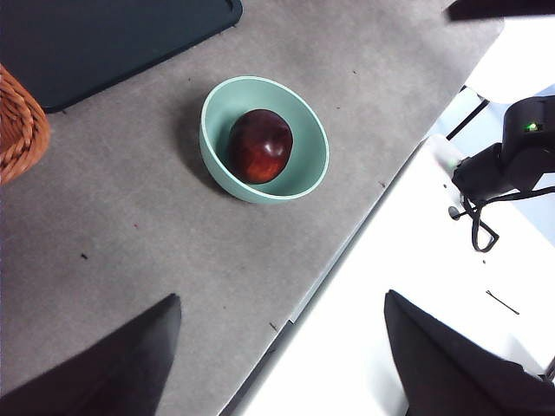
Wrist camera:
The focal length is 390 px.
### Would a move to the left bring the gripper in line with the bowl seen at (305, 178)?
no

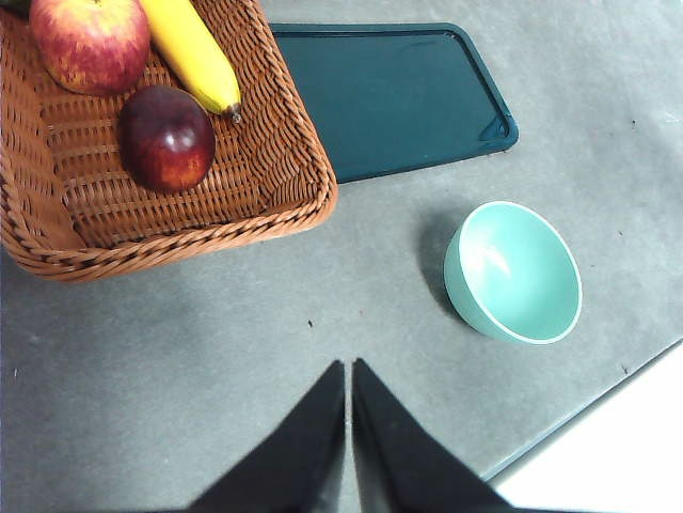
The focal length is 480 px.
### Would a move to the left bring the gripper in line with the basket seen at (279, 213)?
yes

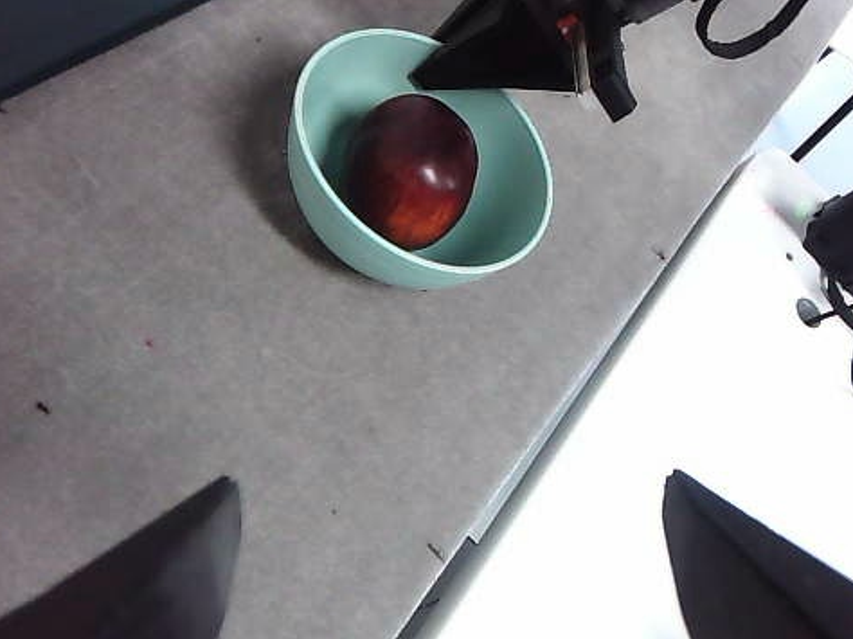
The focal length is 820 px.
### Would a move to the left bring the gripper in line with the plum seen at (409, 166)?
yes

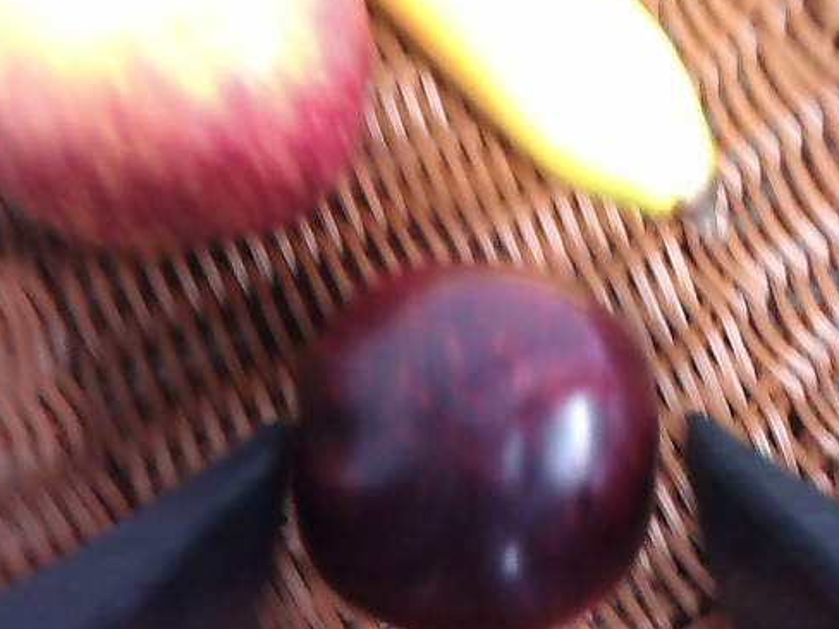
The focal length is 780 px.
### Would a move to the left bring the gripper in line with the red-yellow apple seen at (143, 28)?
yes

